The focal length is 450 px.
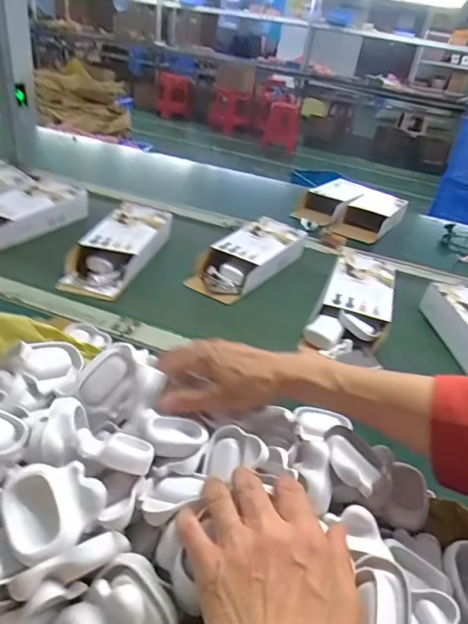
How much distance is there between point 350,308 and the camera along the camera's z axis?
2.098 feet

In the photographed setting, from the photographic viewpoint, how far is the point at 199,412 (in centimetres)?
42.0

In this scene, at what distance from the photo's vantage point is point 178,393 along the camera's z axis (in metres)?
0.419

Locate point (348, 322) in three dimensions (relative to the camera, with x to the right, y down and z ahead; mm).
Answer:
(162, 15, 633)

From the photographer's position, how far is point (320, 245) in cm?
91.2

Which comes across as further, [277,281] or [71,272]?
[277,281]

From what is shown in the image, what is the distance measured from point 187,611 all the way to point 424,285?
709mm

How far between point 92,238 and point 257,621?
1.972 ft

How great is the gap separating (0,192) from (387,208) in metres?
0.884

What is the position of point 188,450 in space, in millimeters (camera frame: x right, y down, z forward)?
(-41, 122, 395)

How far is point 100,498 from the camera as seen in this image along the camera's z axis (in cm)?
30.5

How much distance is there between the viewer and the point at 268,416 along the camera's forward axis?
0.437m

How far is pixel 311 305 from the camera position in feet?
2.599

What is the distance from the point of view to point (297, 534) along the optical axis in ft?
0.871

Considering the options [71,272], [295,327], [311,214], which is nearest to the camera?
[71,272]

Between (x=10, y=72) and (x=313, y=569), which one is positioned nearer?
(x=313, y=569)

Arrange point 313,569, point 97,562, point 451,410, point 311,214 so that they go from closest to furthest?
point 313,569
point 97,562
point 451,410
point 311,214

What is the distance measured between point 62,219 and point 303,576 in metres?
0.779

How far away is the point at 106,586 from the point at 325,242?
753 mm

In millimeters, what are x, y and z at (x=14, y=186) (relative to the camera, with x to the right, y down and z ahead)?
(-422, -240, 859)

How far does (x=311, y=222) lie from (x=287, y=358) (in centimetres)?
63.9

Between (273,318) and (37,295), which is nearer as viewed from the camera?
(37,295)

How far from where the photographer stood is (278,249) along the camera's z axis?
775 mm
